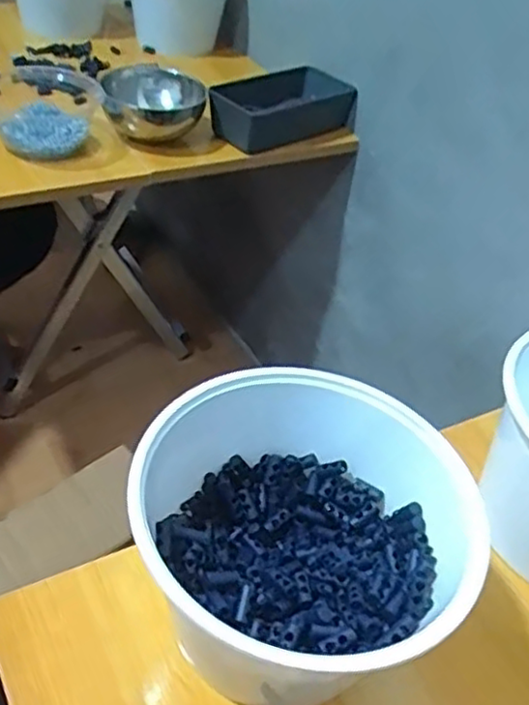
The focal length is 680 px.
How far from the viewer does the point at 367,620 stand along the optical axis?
325 millimetres

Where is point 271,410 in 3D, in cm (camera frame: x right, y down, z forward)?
(0.4, 3.3, 38.7)

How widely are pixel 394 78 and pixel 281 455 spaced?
24.05 inches

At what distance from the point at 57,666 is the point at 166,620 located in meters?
0.063

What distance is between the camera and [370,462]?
395mm

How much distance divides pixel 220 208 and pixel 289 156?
779mm

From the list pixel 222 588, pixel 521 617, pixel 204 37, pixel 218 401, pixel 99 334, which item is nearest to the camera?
pixel 222 588

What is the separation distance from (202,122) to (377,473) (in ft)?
1.839

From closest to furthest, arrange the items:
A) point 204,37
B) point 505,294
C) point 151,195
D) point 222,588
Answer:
point 222,588 < point 505,294 < point 204,37 < point 151,195

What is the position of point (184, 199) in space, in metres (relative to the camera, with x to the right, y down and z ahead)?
(-0.182, -0.343, 1.536)

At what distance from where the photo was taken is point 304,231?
109.3 cm

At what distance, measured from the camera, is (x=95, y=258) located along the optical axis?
1018 millimetres

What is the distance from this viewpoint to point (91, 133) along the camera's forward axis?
31.37 inches

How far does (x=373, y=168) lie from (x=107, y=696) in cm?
72.8

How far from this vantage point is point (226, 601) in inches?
12.93

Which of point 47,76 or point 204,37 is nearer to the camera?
point 47,76

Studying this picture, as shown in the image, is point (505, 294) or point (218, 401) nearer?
point (218, 401)

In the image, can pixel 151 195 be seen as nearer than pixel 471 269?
No

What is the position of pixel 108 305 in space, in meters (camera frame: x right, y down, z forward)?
(-0.294, -0.089, 1.265)

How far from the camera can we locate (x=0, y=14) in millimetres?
1059

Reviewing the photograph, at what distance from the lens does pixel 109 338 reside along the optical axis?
129.3 cm

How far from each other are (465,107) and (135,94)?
37.2 centimetres

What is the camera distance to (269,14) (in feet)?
3.367
